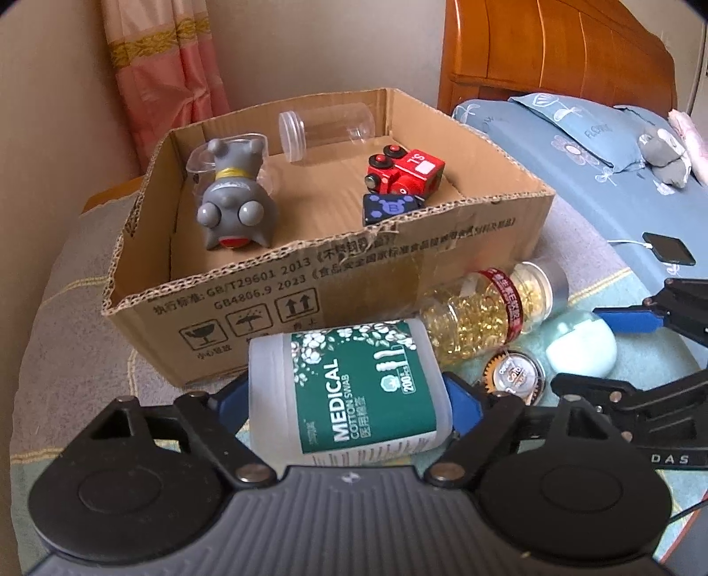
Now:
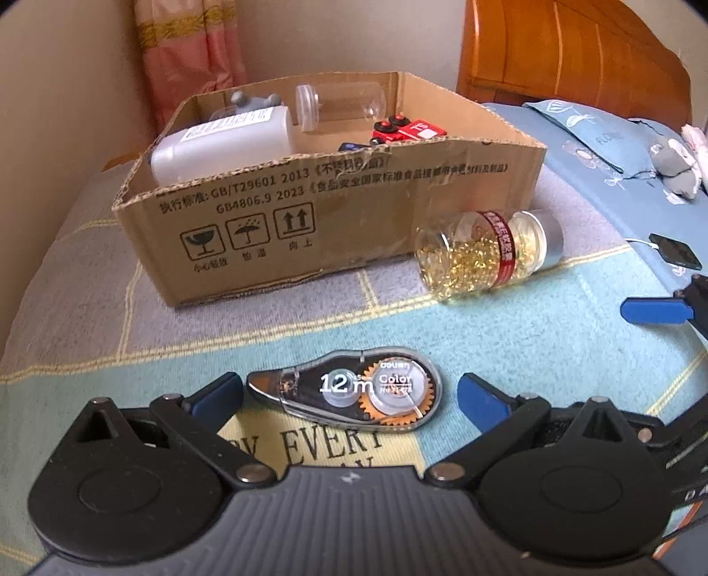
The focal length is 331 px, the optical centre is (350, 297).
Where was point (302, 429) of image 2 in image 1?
hidden
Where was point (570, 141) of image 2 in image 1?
[558, 135]
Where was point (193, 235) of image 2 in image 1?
[192, 330]
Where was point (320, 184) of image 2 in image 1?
[322, 270]
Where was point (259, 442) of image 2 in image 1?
hidden
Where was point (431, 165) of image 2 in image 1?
[438, 234]
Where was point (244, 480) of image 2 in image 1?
on the gripper
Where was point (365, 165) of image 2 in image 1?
[370, 245]
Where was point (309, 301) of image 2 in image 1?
hidden
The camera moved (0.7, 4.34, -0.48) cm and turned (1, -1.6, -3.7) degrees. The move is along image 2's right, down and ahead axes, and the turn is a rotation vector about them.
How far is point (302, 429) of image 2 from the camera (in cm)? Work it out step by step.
Same point in image 1: hidden, so can't triangulate
Depth ≈ 13.8 cm
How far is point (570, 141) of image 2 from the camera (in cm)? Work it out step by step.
Same point in image 1: (558, 135)
Lens distortion: too large to triangulate
Depth ≈ 70.2 cm
